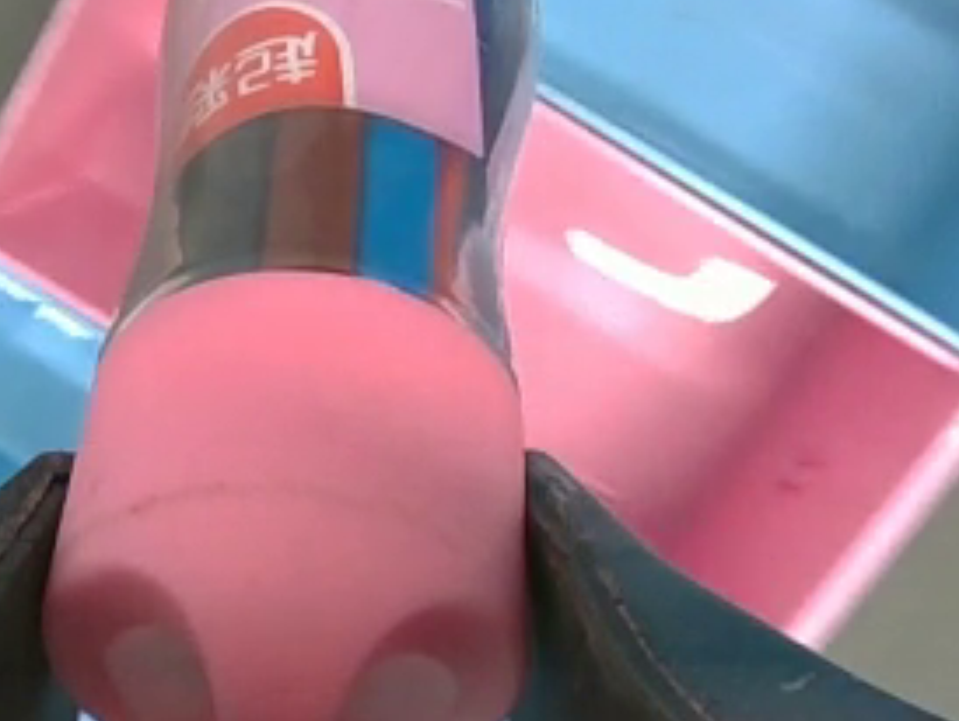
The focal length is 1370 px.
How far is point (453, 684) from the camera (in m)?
0.111
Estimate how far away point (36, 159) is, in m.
0.263
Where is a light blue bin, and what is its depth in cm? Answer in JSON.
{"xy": [946, 47], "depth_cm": 27.7}
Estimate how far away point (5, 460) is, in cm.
33.2
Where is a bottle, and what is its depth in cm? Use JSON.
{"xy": [285, 586], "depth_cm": 10.2}
